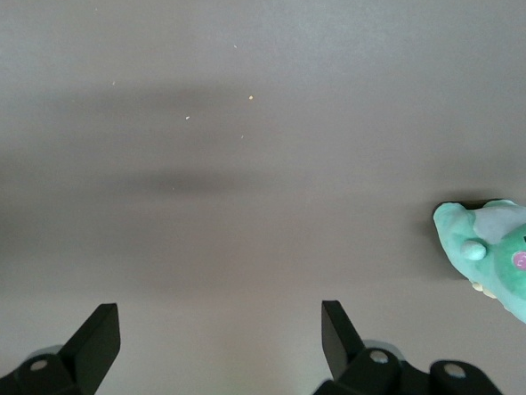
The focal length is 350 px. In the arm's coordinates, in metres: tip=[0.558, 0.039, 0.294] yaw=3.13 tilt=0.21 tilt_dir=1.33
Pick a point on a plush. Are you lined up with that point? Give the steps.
Plush: at (483, 239)
Spot straight below the gripper: (243, 155)
Error right in the image ≈ 0.271 m
Error up in the image ≈ -0.075 m
Image right, in the arm's axes = (cos(yaw), sin(yaw)) = (cos(3.13), sin(3.13)) = (-1.000, 0.012)
Image up, in the arm's axes = (-sin(yaw), cos(yaw)) = (-0.012, -1.000)
Move = error right · image right + error up · image up = 0.271 · (-1.000, 0.012) + (-0.075) · (-0.012, -1.000) = (-0.270, 0.078) m
New position = tip + move = (0.558, 0.039) + (-0.270, 0.078) = (0.288, 0.117) m
Distance to move = √((-0.270)² + 0.078²) = 0.281 m
Lined up (within 0.02 m)? 0.281 ≥ 0.02, so no
